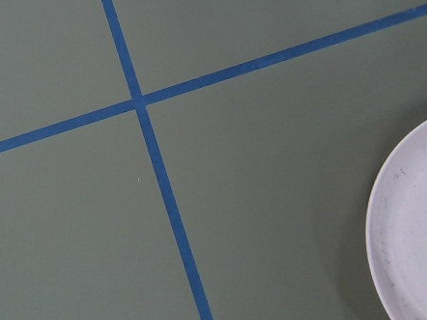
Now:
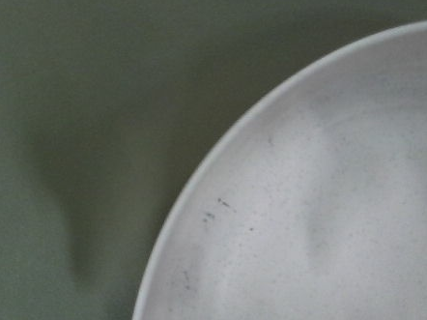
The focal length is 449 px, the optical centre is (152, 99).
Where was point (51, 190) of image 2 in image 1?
[326, 158]
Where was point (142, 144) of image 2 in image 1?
[365, 144]
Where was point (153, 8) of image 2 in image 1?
[372, 90]
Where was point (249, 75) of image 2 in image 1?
[414, 122]
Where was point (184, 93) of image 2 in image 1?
[384, 125]
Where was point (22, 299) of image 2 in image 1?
[310, 202]
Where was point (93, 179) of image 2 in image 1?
[344, 156]
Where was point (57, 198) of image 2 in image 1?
[328, 162]
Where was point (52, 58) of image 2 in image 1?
[331, 105]
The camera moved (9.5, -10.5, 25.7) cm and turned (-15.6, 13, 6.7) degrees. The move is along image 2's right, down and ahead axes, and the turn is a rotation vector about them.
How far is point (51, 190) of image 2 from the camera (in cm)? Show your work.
In image 1: (326, 158)
Lens distortion: small
With the camera's turn undone = (326, 158) rotated by (15.6, -13, -6.7) degrees = (215, 21)
Shift in y = 21 − 190 = -169 px
Pixels from centre = 21 − 99 = -78 px
Depth = (focal length × move down − pixels from centre × move ahead) ÷ shift = (449 × (-10.5) − (-78) × 25.7) ÷ (-169) = (-4714.5 − (-2004.6)) ÷ (-169) = -2709.9 ÷ (-169) = 16.0 cm
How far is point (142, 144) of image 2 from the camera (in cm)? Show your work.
In image 1: (365, 144)
Lens distortion: small
With the camera's turn undone = (365, 144) rotated by (15.6, -13, -6.7) degrees = (249, 4)
Shift in y = 4 − 144 = -140 px
Pixels from centre = 4 − 99 = -95 px
Depth = (focal length × move down − pixels from centre × move ahead) ÷ shift = (449 × (-10.5) − (-95) × 25.7) ÷ (-140) = (-4714.5 − (-2441.5)) ÷ (-140) = -2273 ÷ (-140) = 16.2 cm
